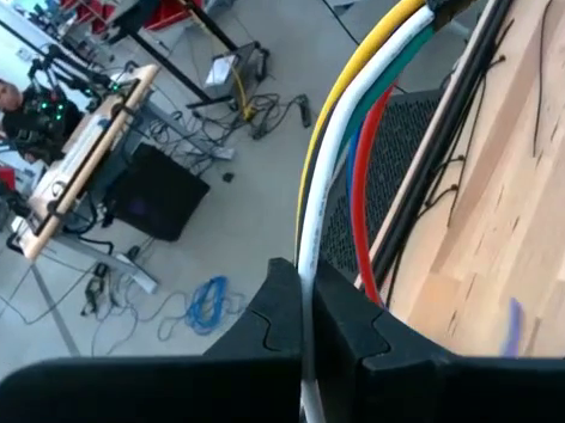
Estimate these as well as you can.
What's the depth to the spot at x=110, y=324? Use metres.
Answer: 2.61
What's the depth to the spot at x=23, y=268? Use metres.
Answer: 4.39
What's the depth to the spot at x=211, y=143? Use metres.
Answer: 2.79
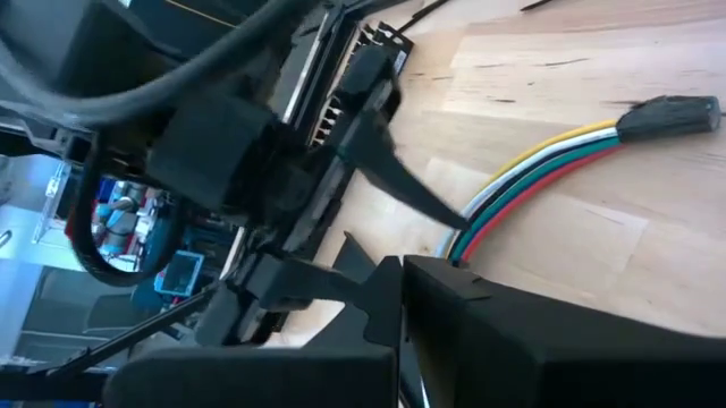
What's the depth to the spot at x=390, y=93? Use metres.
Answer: 0.22
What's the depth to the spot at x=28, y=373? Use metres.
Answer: 0.55
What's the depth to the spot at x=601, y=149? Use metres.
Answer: 0.20
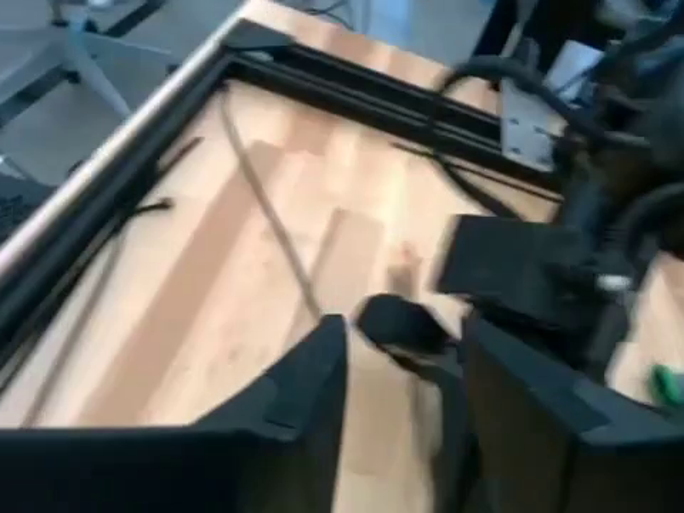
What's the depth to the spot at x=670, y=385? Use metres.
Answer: 0.32
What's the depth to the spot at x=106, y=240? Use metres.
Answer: 0.31
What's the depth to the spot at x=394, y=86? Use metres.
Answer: 0.49
